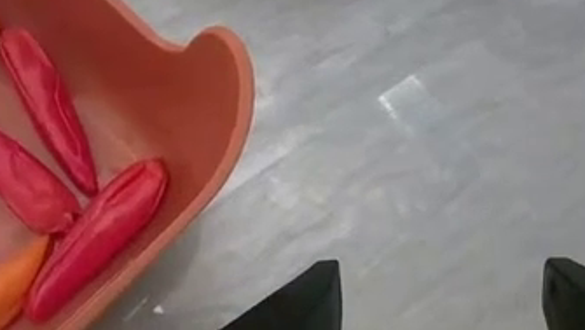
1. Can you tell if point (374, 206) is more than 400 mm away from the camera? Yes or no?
No
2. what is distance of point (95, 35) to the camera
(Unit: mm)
Depth: 179 mm.
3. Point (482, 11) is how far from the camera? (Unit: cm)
25.8 cm from the camera.
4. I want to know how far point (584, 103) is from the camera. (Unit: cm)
Its depth is about 25.6 cm.
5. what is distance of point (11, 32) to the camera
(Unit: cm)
Depth: 19.1 cm.
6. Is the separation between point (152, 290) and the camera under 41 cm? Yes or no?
Yes
